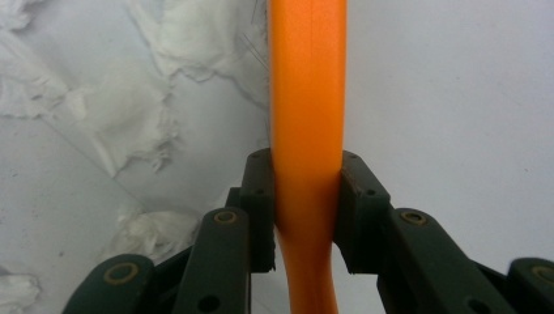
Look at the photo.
sensor-to-handle at x=307, y=79 distance (centimeters) ... 8
3D distance between the spot at pixel x=146, y=71 and the spot at pixel x=299, y=106 (centimeters) ... 10
extra camera distance the spot at pixel x=146, y=71 compared to the spot at pixel x=388, y=293 (centimeters) ... 8
distance from camera to the spot at pixel x=454, y=293 (centimeters) ... 5
camera range to the spot at pixel x=45, y=158 (centimeters) ... 15
